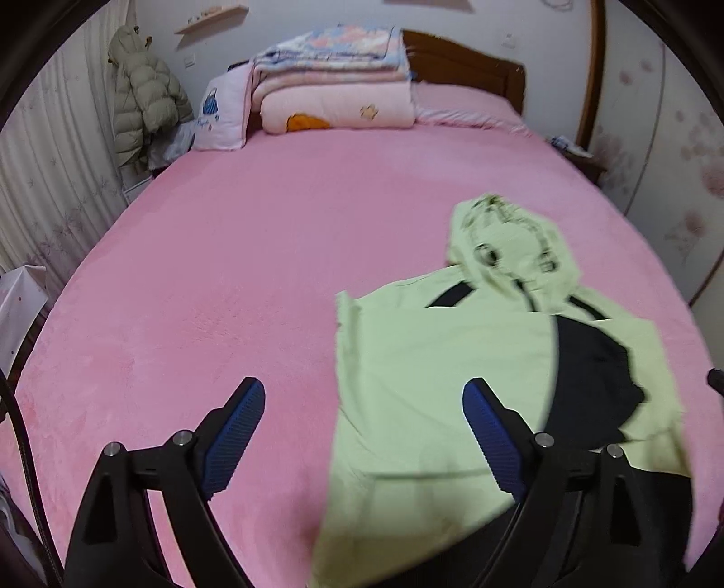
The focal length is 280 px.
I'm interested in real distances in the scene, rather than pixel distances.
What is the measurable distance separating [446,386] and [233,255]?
379 mm

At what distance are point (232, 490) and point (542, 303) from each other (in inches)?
16.78

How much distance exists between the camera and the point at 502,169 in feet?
2.248

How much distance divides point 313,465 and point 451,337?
194 millimetres

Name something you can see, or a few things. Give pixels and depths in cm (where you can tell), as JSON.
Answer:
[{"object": "wooden headboard", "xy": [466, 63]}, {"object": "black sleeve", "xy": [588, 384], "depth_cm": 24.1}, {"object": "puffer jacket", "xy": [145, 99]}, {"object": "light green hoodie", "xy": [430, 362], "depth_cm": 27.4}, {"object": "pink bed", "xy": [226, 271], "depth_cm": 39.9}]

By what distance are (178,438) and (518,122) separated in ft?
5.213

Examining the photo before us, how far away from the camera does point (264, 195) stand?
57.3 cm

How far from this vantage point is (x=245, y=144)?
91.5 cm

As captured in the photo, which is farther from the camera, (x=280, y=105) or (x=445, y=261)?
(x=280, y=105)

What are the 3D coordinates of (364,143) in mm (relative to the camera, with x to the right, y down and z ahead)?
(12, -540, 813)

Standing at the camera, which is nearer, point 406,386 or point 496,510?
point 496,510

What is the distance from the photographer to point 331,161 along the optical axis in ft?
2.293

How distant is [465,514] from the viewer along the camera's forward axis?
170 mm

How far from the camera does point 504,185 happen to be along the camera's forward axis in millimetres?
609

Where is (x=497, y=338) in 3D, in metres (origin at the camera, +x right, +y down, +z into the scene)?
(0.157, 0.037, 0.293)

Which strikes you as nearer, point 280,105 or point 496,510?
point 496,510

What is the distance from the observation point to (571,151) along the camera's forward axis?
1.081m

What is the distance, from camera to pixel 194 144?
3.148ft
